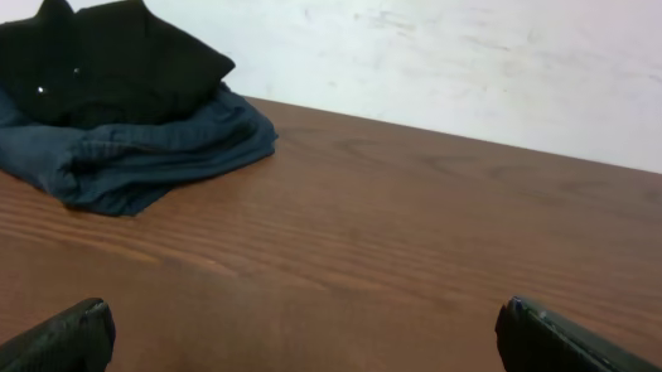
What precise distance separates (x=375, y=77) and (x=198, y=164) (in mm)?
304

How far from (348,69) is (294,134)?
13.2cm

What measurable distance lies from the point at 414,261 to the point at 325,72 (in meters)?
0.321

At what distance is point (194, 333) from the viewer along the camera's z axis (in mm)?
272

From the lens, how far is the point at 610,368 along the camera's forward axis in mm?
66

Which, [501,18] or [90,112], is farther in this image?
[501,18]

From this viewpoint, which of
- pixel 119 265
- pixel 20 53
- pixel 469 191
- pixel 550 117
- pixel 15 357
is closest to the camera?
pixel 15 357

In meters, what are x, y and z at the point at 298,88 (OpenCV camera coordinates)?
(-0.049, -0.143, 0.600)

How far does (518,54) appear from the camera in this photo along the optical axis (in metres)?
0.575

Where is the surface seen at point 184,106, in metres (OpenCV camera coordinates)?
(-0.146, -0.079, 0.398)

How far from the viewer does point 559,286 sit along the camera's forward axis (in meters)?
0.394

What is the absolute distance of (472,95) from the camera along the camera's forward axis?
1.992 feet

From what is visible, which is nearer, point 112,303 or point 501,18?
point 112,303

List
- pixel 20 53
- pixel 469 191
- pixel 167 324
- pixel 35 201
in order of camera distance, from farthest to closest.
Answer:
1. pixel 469 191
2. pixel 20 53
3. pixel 35 201
4. pixel 167 324

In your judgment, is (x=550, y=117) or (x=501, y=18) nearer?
(x=501, y=18)

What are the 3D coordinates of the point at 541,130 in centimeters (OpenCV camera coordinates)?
(32.1, -8.5, 64.0)

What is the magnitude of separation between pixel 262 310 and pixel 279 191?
154 millimetres

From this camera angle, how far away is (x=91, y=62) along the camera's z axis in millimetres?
391

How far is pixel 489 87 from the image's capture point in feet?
1.969

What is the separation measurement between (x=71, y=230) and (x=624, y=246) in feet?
1.850

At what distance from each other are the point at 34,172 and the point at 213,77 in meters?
0.190

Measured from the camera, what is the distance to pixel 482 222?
1.500 feet

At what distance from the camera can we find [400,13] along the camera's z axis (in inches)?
21.36
